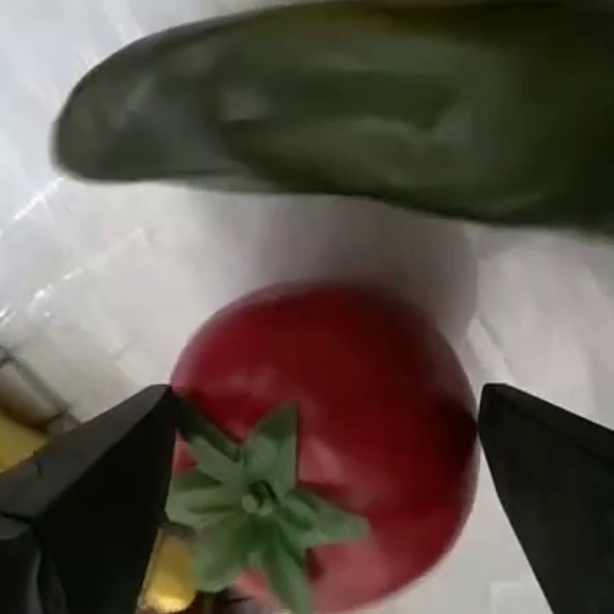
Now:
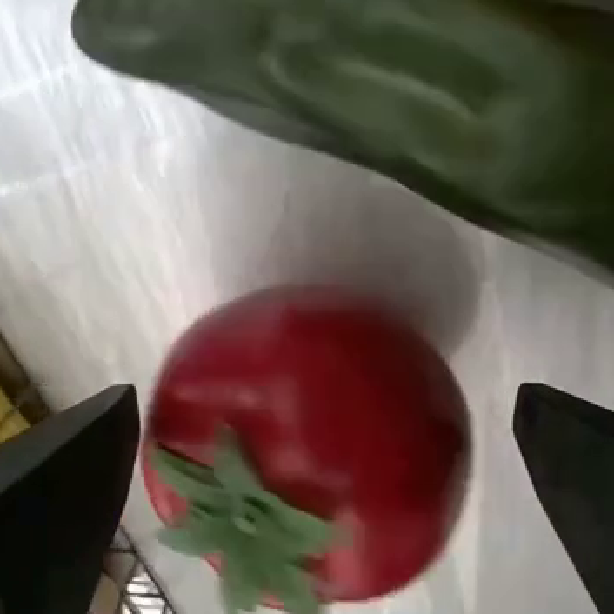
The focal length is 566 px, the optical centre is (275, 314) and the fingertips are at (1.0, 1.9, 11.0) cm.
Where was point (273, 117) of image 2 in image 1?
[251, 180]
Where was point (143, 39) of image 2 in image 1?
[114, 145]
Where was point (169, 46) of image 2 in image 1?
[139, 142]
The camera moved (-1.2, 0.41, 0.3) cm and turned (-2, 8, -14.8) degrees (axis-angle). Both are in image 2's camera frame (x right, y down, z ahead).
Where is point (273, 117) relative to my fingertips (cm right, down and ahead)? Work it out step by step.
In image 1: (251, 180)
Lens distortion: small
With the camera's turn undone = (251, 180) rotated by (2, -8, 14.8) degrees = (210, 145)
Shift in x = 210 - 273 = -63 px
Pixels from centre = 210 - 275 = -65 px
Depth = (focal length · move right - pixels from centre · move ahead) / shift = (566 · (-1.2) - (-65) · 0.3) / (-63) = (-679.2 - (-19.5)) / (-63) = -659.7 / (-63) = 10.5 cm
Right of the camera = (x - centre x) · depth / focal length = (273 - 275) · 10.5 / 566 = 0.0 cm
Down from the camera = (y - centre y) · depth / focal length = (117 - 314) · 10.5 / 566 = -3.7 cm
Offset = (right, down, depth) - fingertips = (0.0, -3.7, 10.5) - (1.0, 1.9, 11.0) = (-1.0, -5.6, -0.5) cm
If I closed now, would that point be between the fingertips? no
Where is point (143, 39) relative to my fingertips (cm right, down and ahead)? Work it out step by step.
In image 1: (114, 145)
Lens distortion: small
With the camera's turn undone = (114, 145) rotated by (2, -8, 14.8) degrees = (78, 67)
Shift in x = 78 - 143 = -65 px
Pixels from centre = 78 - 275 = -197 px
Depth = (focal length · move right - pixels from centre · move ahead) / shift = (566 · (-1.2) - (-197) · 0.3) / (-65) = (-679.2 - (-59.1)) / (-65) = -620.1 / (-65) = 9.5 cm
Right of the camera = (x - centre x) · depth / focal length = (143 - 275) · 9.5 / 566 = -2.2 cm
Down from the camera = (y - centre y) · depth / focal length = (39 - 314) · 9.5 / 566 = -4.6 cm
Offset = (right, down, depth) - fingertips = (-2.2, -4.6, 9.5) - (1.0, 1.9, 11.0) = (-3.2, -6.5, -1.5) cm
If I closed now, would that point be between the fingertips? no
